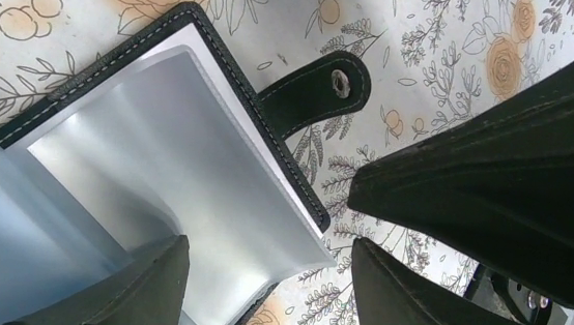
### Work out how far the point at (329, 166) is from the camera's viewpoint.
The camera sees the point at (329, 166) at a depth of 195 mm.

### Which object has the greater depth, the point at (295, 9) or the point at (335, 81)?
Of the point at (295, 9) and the point at (335, 81), the more distant from the viewpoint is the point at (295, 9).

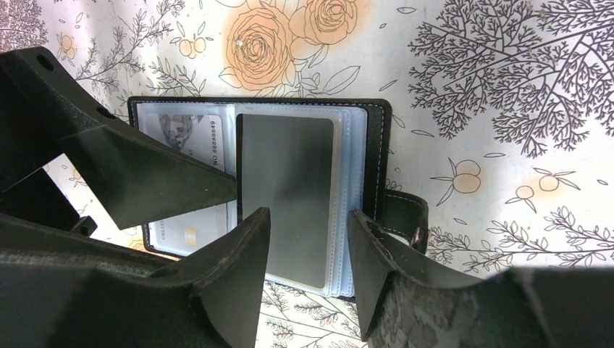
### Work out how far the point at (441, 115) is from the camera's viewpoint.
The camera sees the point at (441, 115) at a depth of 136 mm.

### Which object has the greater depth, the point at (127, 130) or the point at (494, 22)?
Of the point at (127, 130) and the point at (494, 22), the more distant from the viewpoint is the point at (127, 130).

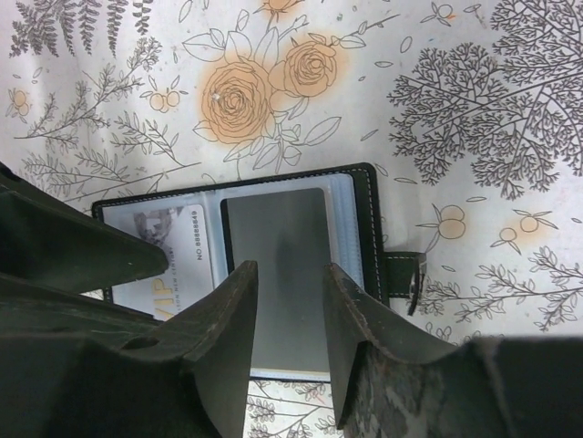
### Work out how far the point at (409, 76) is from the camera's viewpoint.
The camera sees the point at (409, 76) at a depth of 174 mm.

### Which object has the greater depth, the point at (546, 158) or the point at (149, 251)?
Of the point at (546, 158) and the point at (149, 251), the more distant from the viewpoint is the point at (149, 251).

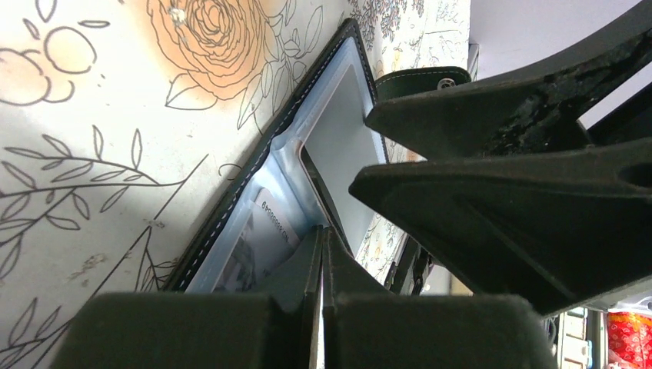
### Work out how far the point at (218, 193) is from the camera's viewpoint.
The camera sees the point at (218, 193) at a depth of 99 mm.

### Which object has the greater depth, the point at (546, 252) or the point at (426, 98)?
Of the point at (546, 252) and the point at (426, 98), the more distant from the viewpoint is the point at (426, 98).

